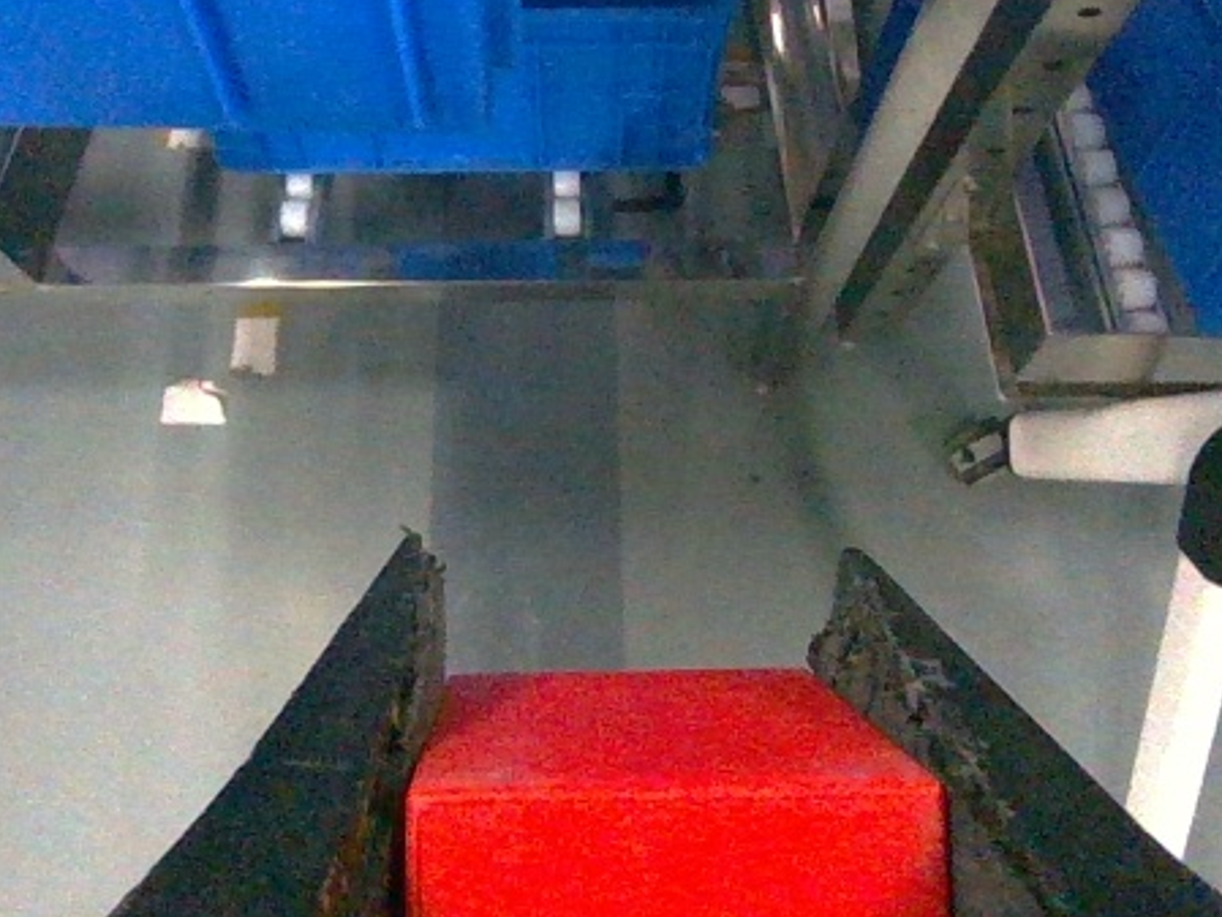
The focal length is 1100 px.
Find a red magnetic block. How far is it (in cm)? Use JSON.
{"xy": [600, 814], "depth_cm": 7.1}
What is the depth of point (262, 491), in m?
1.05
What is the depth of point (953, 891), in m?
0.07
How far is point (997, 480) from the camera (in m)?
1.03
